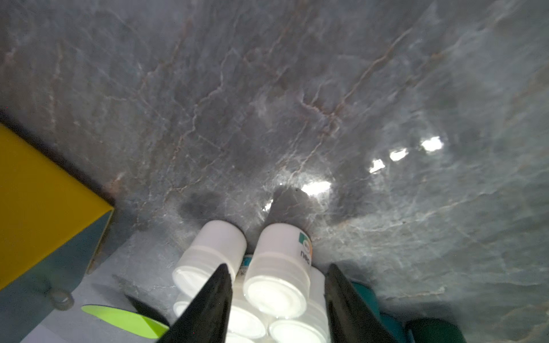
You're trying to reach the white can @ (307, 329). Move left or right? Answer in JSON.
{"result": "right"}
